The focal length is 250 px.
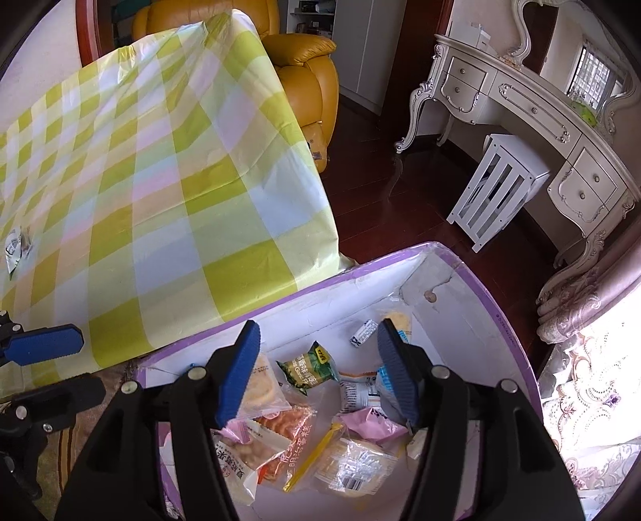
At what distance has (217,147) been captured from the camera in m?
0.217

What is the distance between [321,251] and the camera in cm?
17.4

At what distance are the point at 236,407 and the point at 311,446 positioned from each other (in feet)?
0.580

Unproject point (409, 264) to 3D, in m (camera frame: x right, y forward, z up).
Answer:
(0.091, 0.238, -0.001)

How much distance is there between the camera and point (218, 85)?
20.4cm

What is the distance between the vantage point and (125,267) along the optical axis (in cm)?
15.3

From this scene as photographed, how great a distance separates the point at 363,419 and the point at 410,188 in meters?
1.184

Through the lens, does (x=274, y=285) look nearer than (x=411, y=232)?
Yes

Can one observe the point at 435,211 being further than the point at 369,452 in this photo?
Yes

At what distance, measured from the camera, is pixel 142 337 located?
0.426ft

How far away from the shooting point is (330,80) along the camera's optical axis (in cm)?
80.4

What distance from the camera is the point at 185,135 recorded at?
23.5 centimetres

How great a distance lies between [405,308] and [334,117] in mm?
930

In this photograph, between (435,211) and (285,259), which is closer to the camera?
(285,259)

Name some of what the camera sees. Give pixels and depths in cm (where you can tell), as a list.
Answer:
- yellow-green check cloth (160, 180): 20.4 cm
- small blue-white carton (363, 333): 28.1 cm
- white slatted stool (497, 188): 79.2 cm
- white dressing table (541, 112)
- green packet (309, 367): 24.4 cm
- yellow armchair (313, 80): 77.5 cm

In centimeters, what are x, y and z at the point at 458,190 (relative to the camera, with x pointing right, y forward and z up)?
(79.6, 121.6, 42.0)

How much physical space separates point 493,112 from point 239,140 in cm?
125.8

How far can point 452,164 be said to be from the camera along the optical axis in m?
1.376
